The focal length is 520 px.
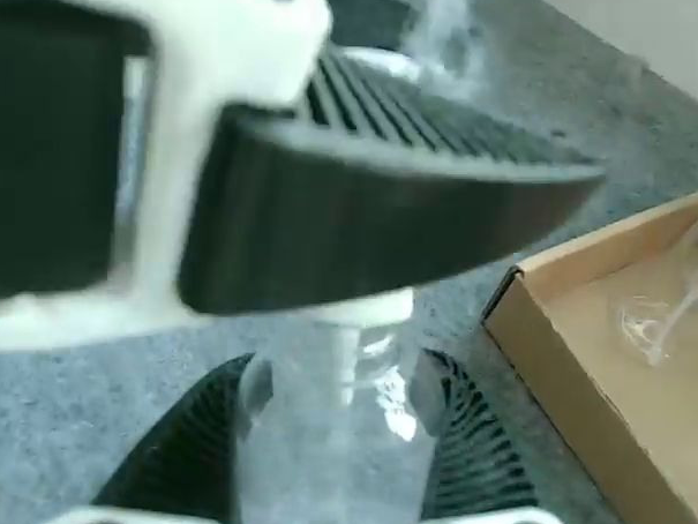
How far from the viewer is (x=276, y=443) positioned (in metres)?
0.10

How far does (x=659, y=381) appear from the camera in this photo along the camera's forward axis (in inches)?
9.03

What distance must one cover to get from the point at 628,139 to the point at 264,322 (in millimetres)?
270

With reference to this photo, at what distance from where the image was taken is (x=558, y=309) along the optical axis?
0.24 m

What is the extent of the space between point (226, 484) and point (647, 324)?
0.23 m

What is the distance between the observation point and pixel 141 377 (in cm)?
20.2

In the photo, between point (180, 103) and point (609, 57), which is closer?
point (180, 103)

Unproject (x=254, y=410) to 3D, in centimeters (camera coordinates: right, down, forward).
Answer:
(-1.9, 3.0, 10.4)

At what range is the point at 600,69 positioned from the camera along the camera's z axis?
0.39 meters

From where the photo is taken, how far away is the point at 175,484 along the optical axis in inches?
3.20

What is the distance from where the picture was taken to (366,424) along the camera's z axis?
0.11 meters

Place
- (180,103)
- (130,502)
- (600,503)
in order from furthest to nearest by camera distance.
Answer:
(600,503) > (130,502) > (180,103)

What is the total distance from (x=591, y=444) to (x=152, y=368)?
0.17m

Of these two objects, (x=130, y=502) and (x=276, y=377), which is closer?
(x=130, y=502)

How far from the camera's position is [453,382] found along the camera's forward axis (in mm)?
109

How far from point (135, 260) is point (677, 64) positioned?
0.45 meters

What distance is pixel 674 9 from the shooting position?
37.2 centimetres

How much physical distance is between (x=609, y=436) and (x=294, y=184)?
17.8 cm

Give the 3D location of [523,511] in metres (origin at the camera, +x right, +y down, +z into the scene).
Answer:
(0.026, 0.037, 0.076)

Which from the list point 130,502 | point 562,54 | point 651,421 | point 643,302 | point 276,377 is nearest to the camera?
point 130,502

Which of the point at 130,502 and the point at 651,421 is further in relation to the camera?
the point at 651,421

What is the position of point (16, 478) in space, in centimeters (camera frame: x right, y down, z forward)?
(-11.1, 7.2, 17.5)

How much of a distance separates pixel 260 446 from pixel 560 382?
13.8 cm
